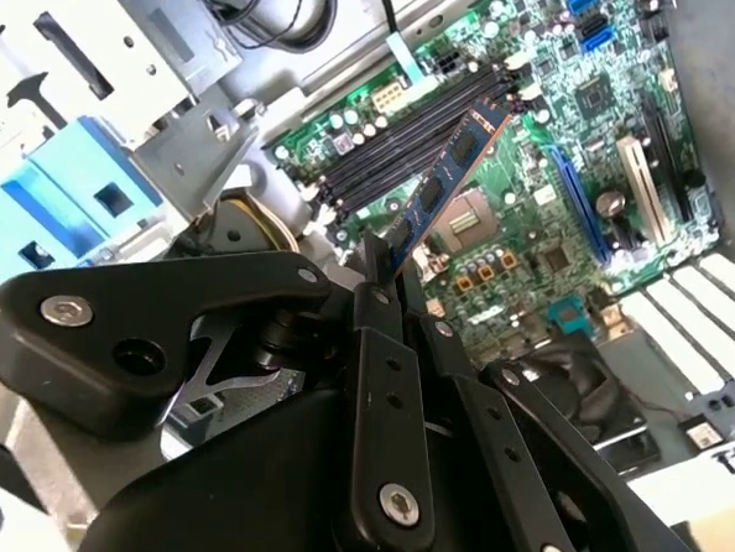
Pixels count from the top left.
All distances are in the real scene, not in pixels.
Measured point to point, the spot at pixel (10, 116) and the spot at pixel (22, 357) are 15cm apart.
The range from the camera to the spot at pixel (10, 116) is 17cm.
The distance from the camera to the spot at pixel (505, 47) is 30cm.
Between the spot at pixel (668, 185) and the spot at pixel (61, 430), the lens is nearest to the spot at pixel (61, 430).
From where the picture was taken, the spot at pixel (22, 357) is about 6cm away.
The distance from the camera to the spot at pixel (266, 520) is 6cm.
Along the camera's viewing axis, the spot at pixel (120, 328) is 7cm out.
